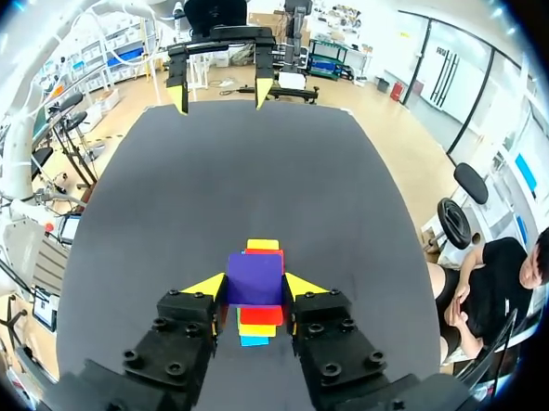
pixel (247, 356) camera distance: 18.5 centimetres.
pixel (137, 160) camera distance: 34.6 centimetres.
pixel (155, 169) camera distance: 33.7 centimetres.
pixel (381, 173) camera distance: 40.8 centimetres.
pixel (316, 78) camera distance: 295.7 centimetres.
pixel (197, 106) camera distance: 49.3 centimetres.
